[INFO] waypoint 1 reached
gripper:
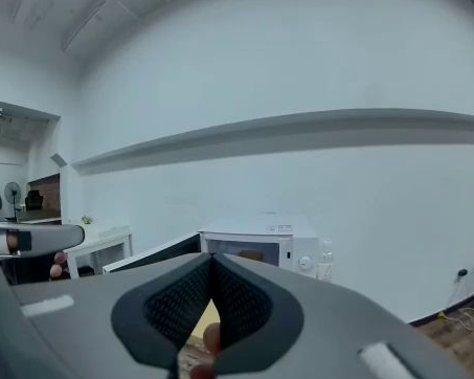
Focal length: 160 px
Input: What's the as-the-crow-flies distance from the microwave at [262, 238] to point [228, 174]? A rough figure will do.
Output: 0.55 metres
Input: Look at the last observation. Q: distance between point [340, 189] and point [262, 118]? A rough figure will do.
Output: 0.58 metres
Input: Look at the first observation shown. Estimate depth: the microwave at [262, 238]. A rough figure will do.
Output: 0.55 metres
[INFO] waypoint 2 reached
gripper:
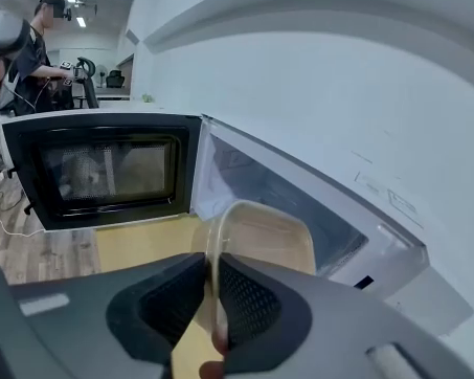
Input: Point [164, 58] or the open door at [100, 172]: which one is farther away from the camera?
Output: point [164, 58]
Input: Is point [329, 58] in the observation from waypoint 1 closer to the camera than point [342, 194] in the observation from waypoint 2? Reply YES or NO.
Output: NO
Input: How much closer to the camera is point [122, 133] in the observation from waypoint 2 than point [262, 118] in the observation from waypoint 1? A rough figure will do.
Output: 0.59 metres
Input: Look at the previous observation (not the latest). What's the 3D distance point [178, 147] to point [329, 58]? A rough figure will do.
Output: 1.14 metres
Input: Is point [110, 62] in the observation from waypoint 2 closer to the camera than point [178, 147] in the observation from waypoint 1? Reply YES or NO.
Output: NO
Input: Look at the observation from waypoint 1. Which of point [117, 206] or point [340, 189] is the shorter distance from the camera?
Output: point [340, 189]
